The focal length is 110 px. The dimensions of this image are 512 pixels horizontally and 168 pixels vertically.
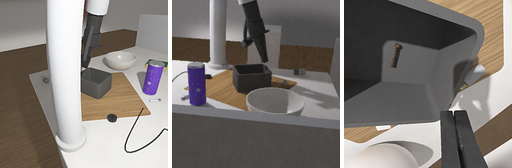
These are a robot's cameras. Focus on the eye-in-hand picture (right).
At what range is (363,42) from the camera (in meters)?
0.130

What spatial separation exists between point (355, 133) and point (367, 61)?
15.6 cm

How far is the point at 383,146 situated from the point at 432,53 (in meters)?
0.207

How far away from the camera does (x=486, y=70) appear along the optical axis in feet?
0.649

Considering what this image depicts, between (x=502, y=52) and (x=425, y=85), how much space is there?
5.53 inches

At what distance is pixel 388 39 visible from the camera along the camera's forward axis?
0.133m

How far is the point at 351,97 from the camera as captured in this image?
0.425 ft

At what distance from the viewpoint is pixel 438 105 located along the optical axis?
0.460ft

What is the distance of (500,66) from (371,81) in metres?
0.213

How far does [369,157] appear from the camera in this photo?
0.206 metres

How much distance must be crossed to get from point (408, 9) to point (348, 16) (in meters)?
0.056

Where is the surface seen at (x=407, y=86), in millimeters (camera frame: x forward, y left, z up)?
(168, 29, -4)

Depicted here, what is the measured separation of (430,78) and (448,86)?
6.3cm

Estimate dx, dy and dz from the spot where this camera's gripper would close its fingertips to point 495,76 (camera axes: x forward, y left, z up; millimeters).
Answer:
(127, -113, 42)

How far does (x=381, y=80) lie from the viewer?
0.163 m

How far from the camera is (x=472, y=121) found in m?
0.302

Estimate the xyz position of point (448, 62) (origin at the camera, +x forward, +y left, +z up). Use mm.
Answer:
(123, -23, 24)

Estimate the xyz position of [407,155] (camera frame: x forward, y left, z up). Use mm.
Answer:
(232, 40, -142)

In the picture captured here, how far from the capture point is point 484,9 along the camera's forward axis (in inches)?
5.32
